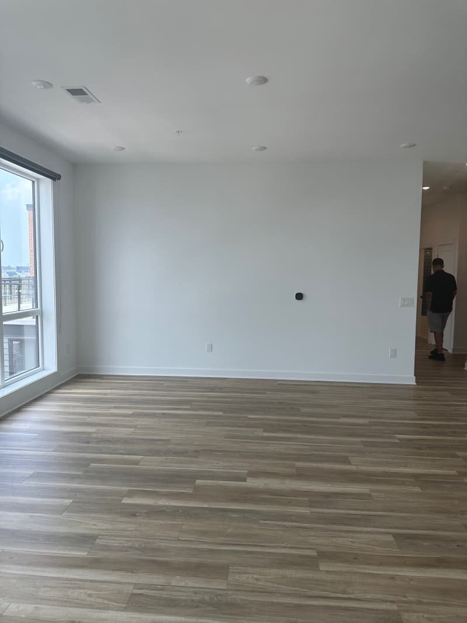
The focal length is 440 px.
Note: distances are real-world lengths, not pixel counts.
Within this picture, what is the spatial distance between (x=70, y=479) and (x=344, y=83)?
341cm

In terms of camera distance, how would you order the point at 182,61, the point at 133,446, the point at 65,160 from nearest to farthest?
the point at 182,61 < the point at 133,446 < the point at 65,160

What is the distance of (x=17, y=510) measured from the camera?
2.62 m

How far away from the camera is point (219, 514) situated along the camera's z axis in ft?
8.49

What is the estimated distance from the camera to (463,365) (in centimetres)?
680

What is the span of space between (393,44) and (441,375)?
4.72m

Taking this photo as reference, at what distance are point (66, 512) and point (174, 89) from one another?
3021 mm

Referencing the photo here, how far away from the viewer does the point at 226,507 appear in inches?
105

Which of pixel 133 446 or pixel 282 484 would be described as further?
pixel 133 446

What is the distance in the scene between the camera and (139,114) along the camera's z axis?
3.83m

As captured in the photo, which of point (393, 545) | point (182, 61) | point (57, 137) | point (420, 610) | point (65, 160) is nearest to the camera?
point (420, 610)

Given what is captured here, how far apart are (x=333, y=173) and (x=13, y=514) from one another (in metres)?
4.91

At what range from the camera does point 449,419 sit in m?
4.31

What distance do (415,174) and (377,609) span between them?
4910 millimetres

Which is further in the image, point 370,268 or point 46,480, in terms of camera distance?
point 370,268

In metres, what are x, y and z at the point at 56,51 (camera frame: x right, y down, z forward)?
(-1.12, -1.65, 2.76)

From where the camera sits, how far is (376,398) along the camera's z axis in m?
4.97

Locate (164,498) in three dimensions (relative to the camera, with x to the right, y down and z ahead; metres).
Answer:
(-0.44, 1.18, 2.76)

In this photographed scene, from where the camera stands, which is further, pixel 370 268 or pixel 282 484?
pixel 370 268

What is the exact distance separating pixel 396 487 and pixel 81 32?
3458mm

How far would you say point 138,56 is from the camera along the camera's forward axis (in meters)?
2.80

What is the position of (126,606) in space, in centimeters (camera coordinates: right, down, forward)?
(-46, 127, 187)

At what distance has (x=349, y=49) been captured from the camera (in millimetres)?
2693
